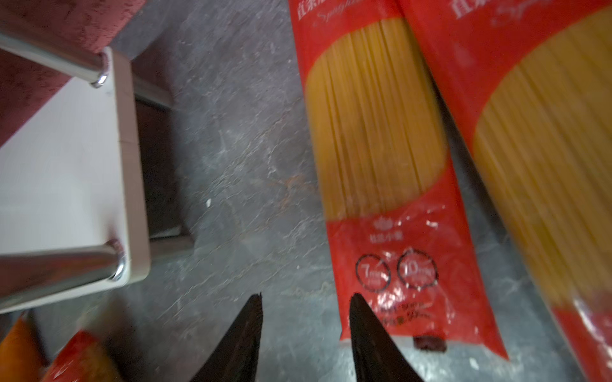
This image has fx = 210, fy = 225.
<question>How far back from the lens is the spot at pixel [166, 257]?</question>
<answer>Around 20.0 centimetres.</answer>
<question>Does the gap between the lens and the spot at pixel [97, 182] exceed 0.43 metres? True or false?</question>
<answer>false</answer>
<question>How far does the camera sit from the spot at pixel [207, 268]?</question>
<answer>Approximately 21.3 centimetres.</answer>
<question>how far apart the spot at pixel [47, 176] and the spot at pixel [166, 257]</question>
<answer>My estimate is 15.8 centimetres.</answer>
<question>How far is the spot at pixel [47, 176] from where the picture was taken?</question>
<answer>Depth: 22.3 centimetres.</answer>
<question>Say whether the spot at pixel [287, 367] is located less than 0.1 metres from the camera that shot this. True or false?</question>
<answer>false</answer>
